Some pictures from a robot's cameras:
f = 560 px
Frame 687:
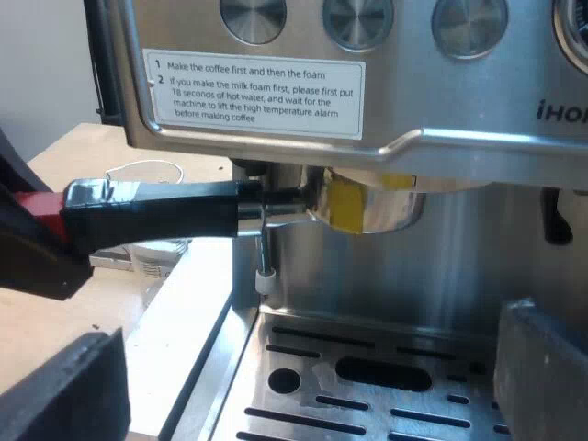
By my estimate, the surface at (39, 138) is 59.0 inches from the camera.
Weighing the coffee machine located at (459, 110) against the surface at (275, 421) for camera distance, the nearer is the coffee machine located at (459, 110).
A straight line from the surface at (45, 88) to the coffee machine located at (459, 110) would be 57.6 inches long.
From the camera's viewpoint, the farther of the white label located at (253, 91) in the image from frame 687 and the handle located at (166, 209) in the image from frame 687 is the handle.
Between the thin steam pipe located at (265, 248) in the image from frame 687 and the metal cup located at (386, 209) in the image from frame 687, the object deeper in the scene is the thin steam pipe.
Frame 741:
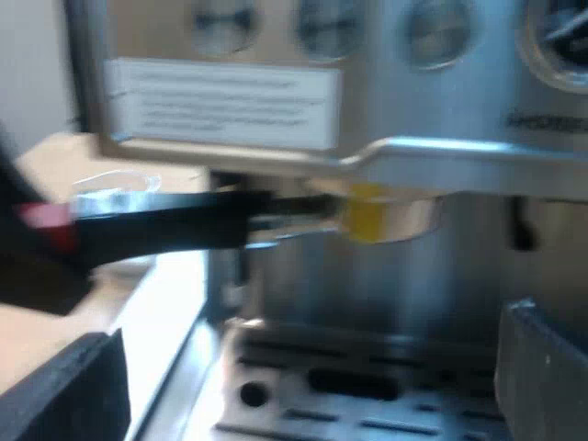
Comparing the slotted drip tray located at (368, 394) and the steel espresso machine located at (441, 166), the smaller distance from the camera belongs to the steel espresso machine.
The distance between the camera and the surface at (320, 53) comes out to 6.4 inches.
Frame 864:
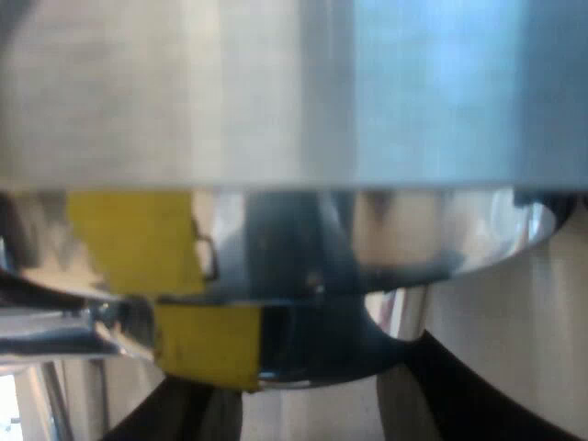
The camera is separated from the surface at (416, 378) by 3.3 inches.
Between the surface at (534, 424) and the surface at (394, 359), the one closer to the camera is the surface at (534, 424).
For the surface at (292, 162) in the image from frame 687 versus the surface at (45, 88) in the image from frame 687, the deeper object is the surface at (45, 88) in the image from frame 687.
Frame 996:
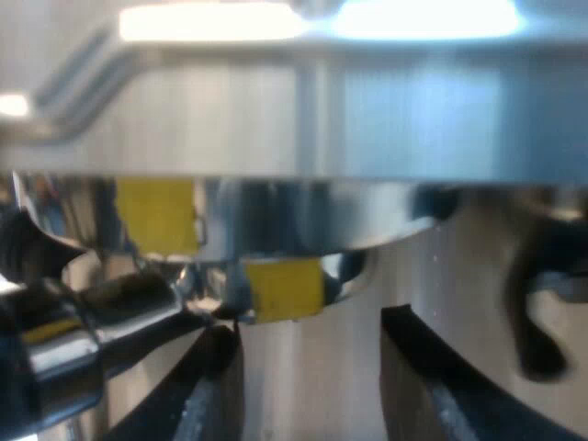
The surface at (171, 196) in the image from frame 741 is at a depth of 9.4 inches.
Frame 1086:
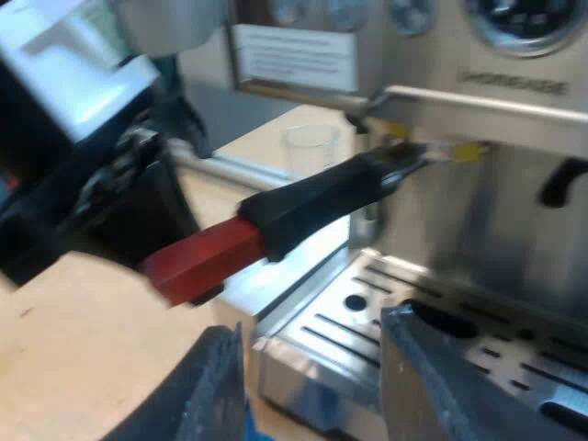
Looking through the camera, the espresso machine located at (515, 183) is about 13.7 inches away.
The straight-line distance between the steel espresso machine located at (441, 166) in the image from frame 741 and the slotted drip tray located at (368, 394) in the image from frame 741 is 7.4 inches.
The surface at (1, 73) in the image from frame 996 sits 2.7 inches from the camera.
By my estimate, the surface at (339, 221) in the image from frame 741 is 9.9 inches from the camera.
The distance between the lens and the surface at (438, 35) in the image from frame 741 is 6.1 inches.
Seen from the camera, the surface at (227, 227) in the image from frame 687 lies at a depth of 10.1 inches.
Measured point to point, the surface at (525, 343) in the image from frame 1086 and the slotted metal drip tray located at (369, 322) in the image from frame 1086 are 3.9 inches apart.
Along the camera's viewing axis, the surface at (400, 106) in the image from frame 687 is 6.7 inches out.
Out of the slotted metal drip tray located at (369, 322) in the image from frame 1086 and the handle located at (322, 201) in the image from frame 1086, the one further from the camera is the slotted metal drip tray.
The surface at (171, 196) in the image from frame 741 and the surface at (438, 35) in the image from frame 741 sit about 5.2 inches from each other.
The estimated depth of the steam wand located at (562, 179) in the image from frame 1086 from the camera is 10.7 inches.
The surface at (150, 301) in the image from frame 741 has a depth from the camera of 15.6 inches.
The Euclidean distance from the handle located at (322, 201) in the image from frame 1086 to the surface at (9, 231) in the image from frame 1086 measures 5.1 inches.
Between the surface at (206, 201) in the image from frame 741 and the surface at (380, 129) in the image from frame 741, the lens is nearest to the surface at (380, 129) in the image from frame 741.
